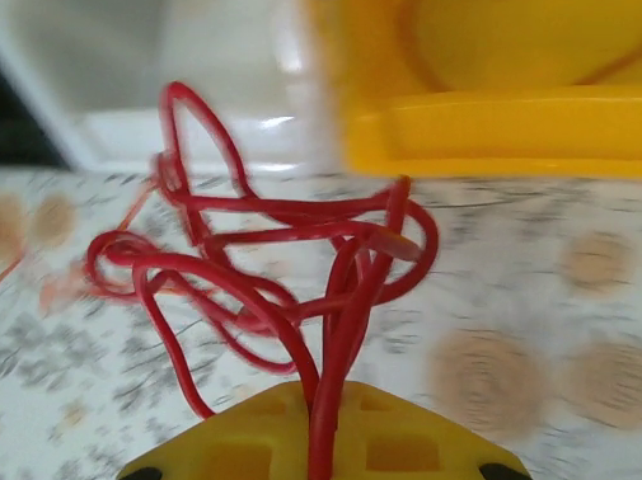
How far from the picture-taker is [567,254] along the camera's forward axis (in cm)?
16.6

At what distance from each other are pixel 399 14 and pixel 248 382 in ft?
0.516

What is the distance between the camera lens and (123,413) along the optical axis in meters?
0.232

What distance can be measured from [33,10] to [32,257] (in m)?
0.138

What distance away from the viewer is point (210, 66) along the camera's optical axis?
221mm

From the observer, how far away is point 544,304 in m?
0.168

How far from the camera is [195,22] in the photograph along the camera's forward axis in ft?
0.741

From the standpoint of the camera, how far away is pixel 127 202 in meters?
0.238

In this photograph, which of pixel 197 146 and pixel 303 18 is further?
pixel 197 146

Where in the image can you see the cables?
[345,296]

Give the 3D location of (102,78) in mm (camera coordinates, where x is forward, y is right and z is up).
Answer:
(202, -91, 68)

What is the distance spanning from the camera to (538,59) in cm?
16.9

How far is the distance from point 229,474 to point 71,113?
0.165 m

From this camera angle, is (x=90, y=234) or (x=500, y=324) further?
(x=90, y=234)

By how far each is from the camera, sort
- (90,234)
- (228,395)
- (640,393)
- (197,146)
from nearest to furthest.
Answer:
(640,393) → (197,146) → (228,395) → (90,234)

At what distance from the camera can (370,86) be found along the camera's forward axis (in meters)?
0.142

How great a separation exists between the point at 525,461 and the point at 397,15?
16.2 centimetres

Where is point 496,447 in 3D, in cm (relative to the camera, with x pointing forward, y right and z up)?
(6.8, 2.4, -2.8)
